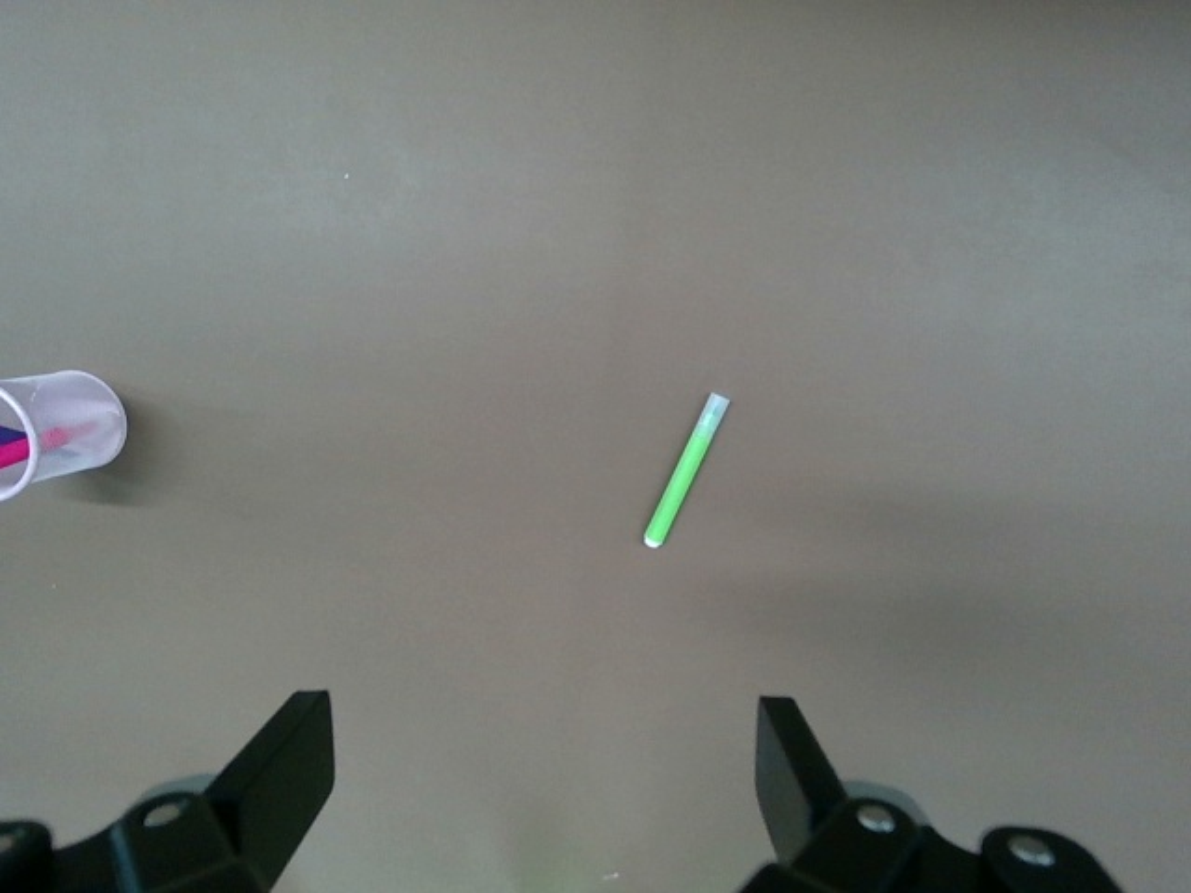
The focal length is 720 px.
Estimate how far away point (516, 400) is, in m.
0.57
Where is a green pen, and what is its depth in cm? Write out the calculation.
Position in the image: (717, 404)
Endpoints: (650, 546), (721, 395)
Span in pixels = √((721 − 650)² + (546 − 395)²) = 167 px
Actual span ≈ 13.4 cm
Depth = focal length × actual span / span in pixels = 720 × 13.4 / 167 = 57.8 cm
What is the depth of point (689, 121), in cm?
52.2
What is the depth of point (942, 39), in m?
0.50
